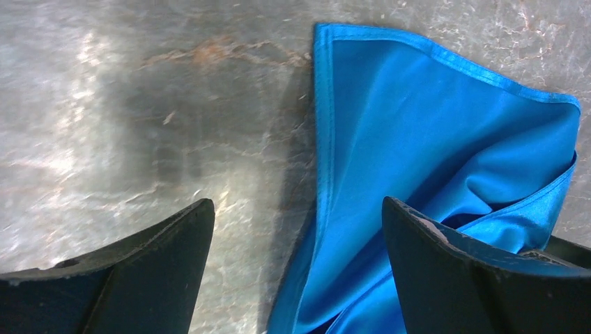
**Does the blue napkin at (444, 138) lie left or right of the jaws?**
Confirmed: right.

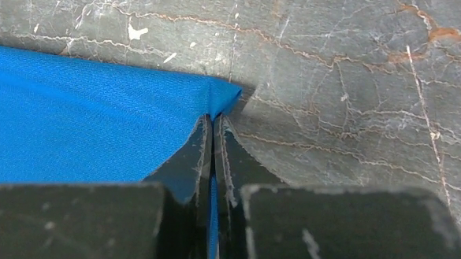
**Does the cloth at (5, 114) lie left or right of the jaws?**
Confirmed: left.

